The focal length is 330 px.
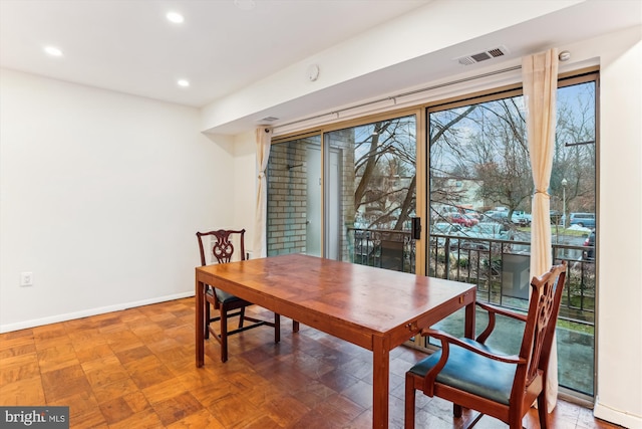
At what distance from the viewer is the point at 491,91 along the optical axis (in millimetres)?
2398

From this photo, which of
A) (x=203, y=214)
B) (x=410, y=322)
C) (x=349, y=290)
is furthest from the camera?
(x=203, y=214)

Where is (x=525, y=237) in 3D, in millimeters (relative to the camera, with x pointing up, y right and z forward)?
(-164, 1455, 2350)

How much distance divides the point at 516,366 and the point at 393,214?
1.77 metres

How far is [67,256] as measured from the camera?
3551mm

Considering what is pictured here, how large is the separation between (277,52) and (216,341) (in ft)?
8.63

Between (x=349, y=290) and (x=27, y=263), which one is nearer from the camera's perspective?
(x=349, y=290)

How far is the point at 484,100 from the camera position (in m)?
2.46

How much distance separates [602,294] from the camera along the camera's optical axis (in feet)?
6.29

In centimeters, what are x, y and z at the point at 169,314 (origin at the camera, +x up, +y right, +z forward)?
(-114, -172, 373)

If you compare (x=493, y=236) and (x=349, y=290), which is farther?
(x=493, y=236)

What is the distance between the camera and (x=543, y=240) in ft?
6.66

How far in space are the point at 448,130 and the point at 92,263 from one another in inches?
156

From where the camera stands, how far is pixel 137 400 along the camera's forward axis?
2105mm

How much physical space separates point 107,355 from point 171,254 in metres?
1.71

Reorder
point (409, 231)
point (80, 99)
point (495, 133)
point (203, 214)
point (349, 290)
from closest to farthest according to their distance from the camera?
point (349, 290), point (495, 133), point (409, 231), point (80, 99), point (203, 214)

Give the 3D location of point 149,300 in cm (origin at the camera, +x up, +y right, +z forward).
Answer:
(-108, -214, 413)

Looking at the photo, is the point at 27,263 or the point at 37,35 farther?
the point at 27,263

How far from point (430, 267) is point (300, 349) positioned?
4.33 feet

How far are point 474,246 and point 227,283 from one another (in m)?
1.91

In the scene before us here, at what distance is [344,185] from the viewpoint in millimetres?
3578

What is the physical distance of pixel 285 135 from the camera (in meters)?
4.21

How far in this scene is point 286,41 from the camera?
2586 millimetres
